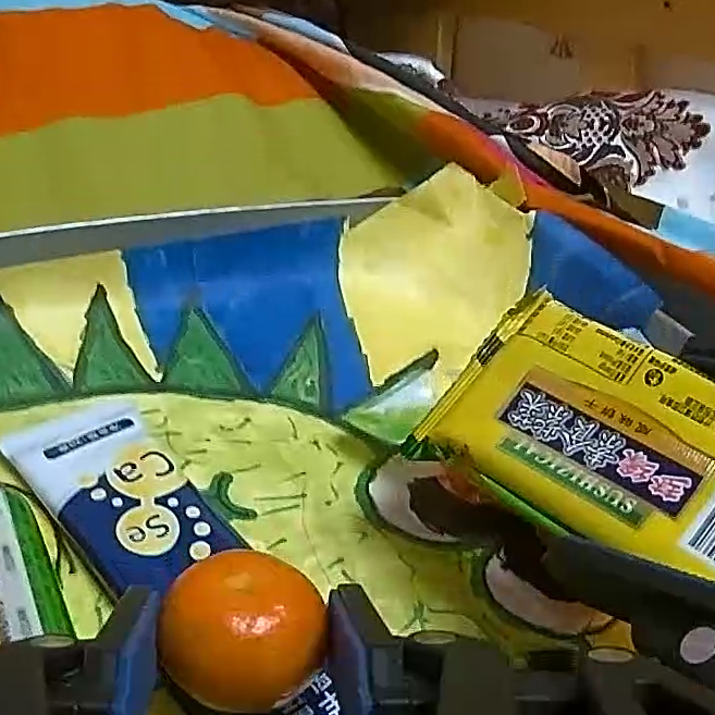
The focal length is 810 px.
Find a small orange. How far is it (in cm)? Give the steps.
Pixel: (245, 620)
Opposite edges: (182, 688), (299, 571)
Size in pixels = √((299 − 182)² + (688 − 571)²) = 165 px
Physical size ≈ 3.0 cm
Distance from the camera = focal length × physical size / size in pixels = 810 × 3.0 / 165 = 14.7 cm
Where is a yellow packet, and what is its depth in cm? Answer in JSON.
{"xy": [590, 429], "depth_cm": 16.6}
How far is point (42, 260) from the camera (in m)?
0.291
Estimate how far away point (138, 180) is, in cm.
34.6
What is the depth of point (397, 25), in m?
0.667
